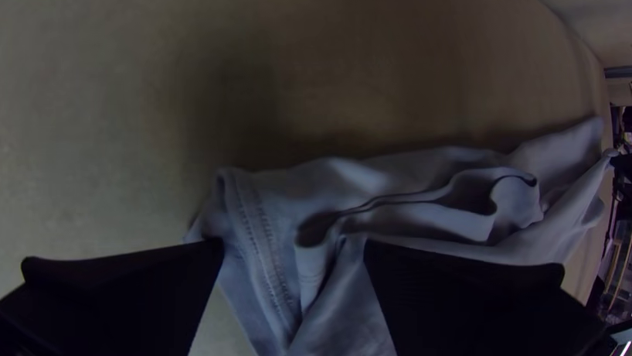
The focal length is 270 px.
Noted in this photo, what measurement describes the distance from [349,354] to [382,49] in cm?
15.7

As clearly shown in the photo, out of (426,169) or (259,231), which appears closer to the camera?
(259,231)

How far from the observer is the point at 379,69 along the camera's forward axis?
0.132 metres

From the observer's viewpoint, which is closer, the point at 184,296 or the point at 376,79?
the point at 184,296

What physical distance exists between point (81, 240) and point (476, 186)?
0.211 metres

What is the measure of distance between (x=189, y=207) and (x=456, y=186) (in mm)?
131

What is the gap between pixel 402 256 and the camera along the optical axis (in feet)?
0.262

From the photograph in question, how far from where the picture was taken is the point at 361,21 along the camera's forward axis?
12.7 cm

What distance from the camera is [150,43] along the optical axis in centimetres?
9.7

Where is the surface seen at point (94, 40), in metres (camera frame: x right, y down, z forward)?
(-0.111, -0.071, 0.086)

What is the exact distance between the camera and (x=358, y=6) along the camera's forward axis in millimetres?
126

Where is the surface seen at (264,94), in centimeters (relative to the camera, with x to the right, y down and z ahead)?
(-2.3, -3.8, 11.6)

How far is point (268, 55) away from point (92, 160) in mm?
100

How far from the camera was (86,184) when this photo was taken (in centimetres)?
9.4

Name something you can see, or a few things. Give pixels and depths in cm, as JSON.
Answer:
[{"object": "stitched hem", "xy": [265, 237], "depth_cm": 9.9}]

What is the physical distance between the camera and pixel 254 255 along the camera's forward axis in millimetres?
98

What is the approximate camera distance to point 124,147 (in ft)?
0.326

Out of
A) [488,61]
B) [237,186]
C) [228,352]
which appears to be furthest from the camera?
[488,61]
